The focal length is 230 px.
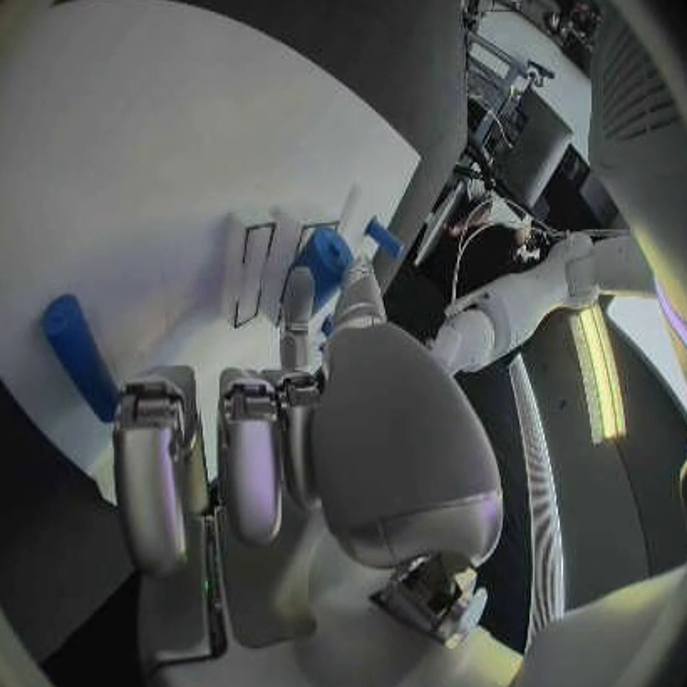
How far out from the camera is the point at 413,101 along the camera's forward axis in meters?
0.162

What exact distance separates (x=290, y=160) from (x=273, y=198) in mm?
19

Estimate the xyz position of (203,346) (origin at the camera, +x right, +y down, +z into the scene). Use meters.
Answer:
(-0.088, 0.001, 0.124)

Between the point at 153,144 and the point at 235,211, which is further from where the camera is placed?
the point at 235,211

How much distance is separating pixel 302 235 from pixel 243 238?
0.038m

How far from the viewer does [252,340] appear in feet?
0.576

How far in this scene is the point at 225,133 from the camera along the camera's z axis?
6.6cm

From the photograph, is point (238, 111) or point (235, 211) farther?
point (235, 211)

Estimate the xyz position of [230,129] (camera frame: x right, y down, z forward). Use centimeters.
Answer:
(-4.4, -6.8, 6.7)

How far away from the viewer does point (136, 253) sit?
0.060 m

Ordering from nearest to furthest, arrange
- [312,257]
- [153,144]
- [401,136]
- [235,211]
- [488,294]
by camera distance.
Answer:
[153,144], [235,211], [312,257], [401,136], [488,294]

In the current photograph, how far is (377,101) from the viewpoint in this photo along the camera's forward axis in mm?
127

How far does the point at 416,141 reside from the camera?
0.223 metres

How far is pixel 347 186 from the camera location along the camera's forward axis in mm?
164

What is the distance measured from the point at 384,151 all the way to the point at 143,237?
0.639ft

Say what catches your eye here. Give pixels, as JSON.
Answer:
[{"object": "longer blue block", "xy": [76, 356]}]

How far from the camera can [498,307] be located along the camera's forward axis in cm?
33.0

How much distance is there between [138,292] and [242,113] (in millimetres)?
73
